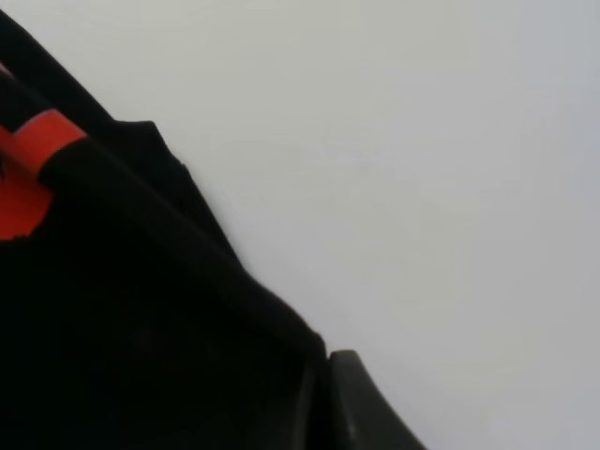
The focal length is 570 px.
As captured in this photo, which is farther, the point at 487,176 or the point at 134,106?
the point at 487,176

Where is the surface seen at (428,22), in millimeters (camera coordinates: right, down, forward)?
(63, -102, 289)

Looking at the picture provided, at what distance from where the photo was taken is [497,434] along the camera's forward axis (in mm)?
282

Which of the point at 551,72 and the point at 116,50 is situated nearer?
the point at 116,50

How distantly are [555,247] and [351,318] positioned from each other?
12.6 cm

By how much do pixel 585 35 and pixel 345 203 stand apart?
0.599 feet

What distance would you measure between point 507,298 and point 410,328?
5.9 cm

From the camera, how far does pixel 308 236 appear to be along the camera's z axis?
0.839 ft

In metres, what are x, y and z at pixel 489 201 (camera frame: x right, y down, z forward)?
(0.096, -0.013, 0.293)

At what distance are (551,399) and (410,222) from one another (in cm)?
12.1

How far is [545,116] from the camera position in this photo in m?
0.311

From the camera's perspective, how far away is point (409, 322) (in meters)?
0.270

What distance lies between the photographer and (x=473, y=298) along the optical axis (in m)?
0.285

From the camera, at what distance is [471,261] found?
0.939 feet

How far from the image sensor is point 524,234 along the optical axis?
30.0cm

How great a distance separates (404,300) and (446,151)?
78 millimetres

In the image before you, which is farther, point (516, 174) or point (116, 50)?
point (516, 174)

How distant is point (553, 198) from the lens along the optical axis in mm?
309

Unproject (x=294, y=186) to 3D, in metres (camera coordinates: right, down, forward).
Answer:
(-0.003, -0.018, 0.255)

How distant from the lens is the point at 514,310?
294 millimetres
